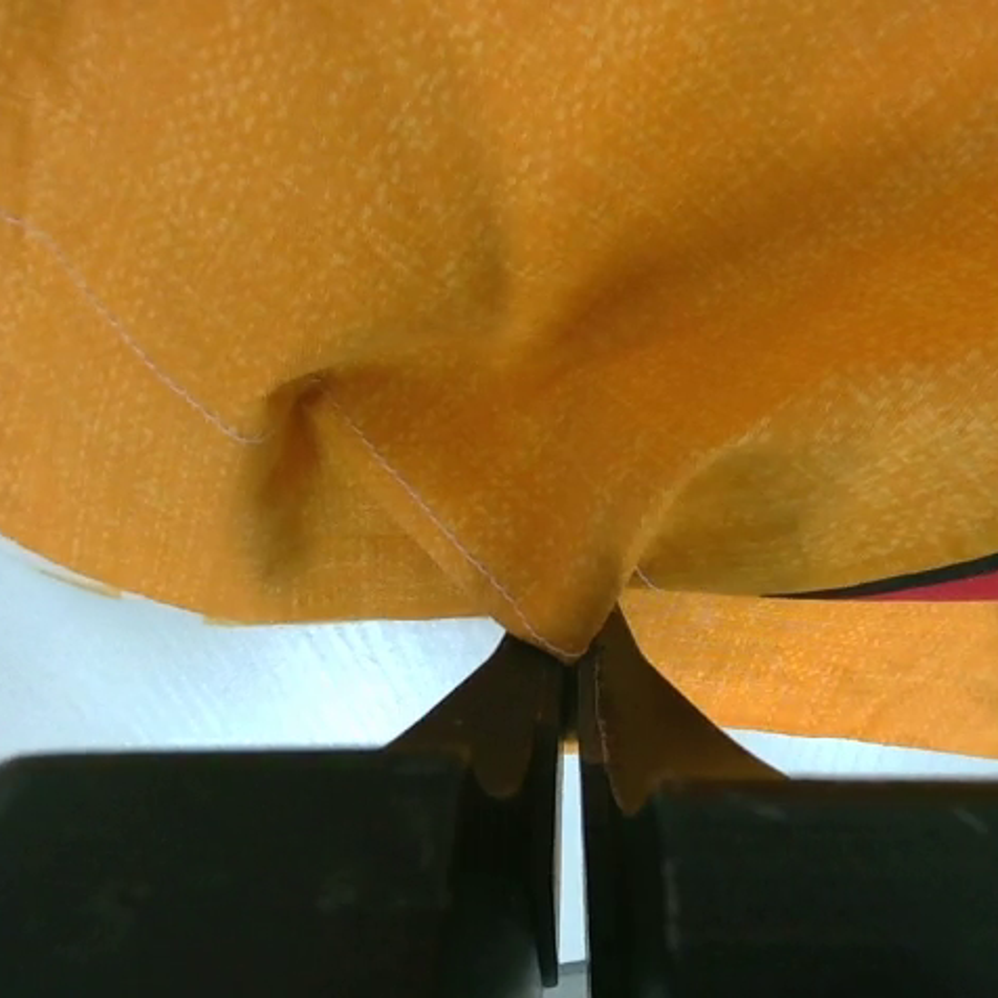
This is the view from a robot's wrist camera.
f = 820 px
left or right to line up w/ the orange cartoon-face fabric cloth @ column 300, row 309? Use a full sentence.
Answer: Relative to the gripper, the orange cartoon-face fabric cloth @ column 300, row 309 is on the left.
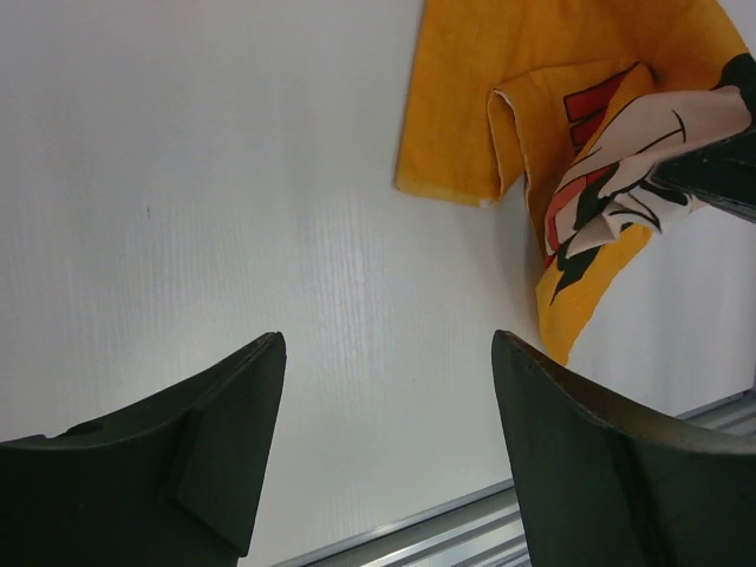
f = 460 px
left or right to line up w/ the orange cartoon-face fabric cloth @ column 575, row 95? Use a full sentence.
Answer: Relative to the gripper, the orange cartoon-face fabric cloth @ column 575, row 95 is on the right.
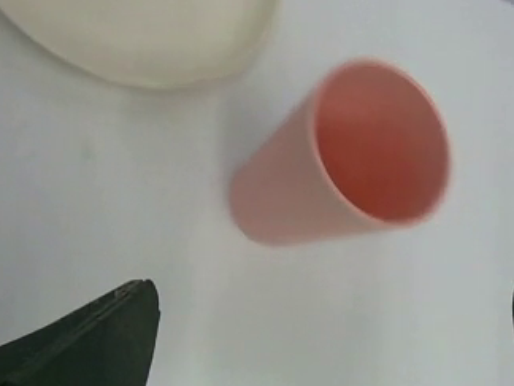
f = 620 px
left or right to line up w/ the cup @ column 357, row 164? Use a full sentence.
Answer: Relative to the gripper, the cup @ column 357, row 164 is on the right.
